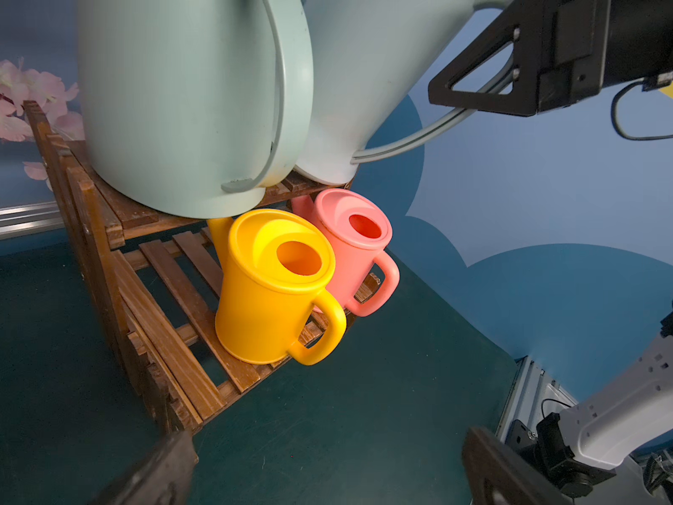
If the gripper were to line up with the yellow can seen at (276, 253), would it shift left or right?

Left.

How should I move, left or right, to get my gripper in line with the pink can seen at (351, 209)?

Right.

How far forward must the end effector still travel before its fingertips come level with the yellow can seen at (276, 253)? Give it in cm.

14.4 centimeters.

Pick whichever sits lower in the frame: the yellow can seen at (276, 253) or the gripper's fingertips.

The gripper's fingertips.

